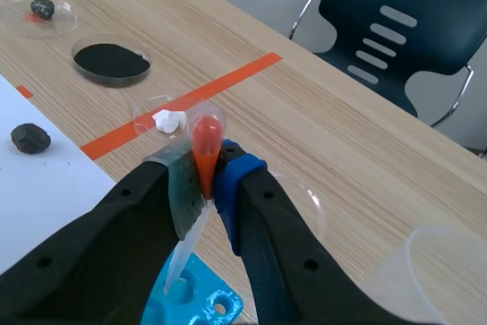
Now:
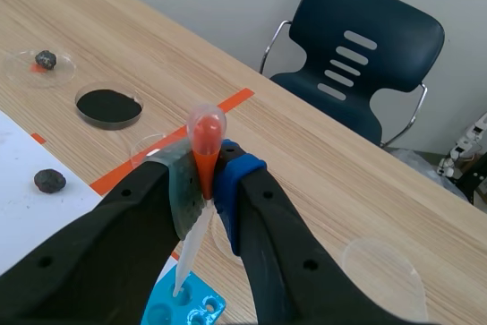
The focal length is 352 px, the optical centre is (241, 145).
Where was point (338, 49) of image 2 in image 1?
[373, 27]
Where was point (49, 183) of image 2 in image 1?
[29, 140]
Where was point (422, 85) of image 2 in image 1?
[467, 67]
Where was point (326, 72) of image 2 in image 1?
[357, 52]
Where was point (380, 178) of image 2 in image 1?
[432, 160]
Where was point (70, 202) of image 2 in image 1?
[54, 166]
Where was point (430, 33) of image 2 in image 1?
[480, 8]
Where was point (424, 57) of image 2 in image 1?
[472, 35]
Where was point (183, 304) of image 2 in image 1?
[184, 303]
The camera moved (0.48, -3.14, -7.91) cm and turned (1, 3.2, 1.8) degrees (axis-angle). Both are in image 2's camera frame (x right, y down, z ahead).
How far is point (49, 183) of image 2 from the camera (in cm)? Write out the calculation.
Match in image 1: (29, 140)
Lens distortion: small
Without the rotation = (29, 140) rotated by (-1, -3.2, -1.8) degrees = (1, 153)
Disparity in x = 1 - 49 = -48 px
Pixels from centre = 1 - 241 = -240 px
Depth = (focal length * move right - pixels from centre * move ahead) / disparity = (352 * 0.48 - (-240) * (-7.91)) / (-48) = (168.96 - 1898.4) / (-48) = -1729.44 / (-48) = 36.0 cm
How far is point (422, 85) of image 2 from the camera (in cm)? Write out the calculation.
Match in image 1: (467, 67)
Lens distortion: small
Without the rotation = (467, 67) rotated by (-1, -3.2, -1.8) degrees = (437, 69)
Disparity in y = 69 - 85 = -16 px
Pixels from centre = 69 - 145 = -76 px
Depth = (focal length * move down - pixels from centre * move ahead) / disparity = (352 * (-3.14) - (-76) * (-7.91)) / (-16) = (-1105.28 - 601.16) / (-16) = -1706.44 / (-16) = 106.7 cm
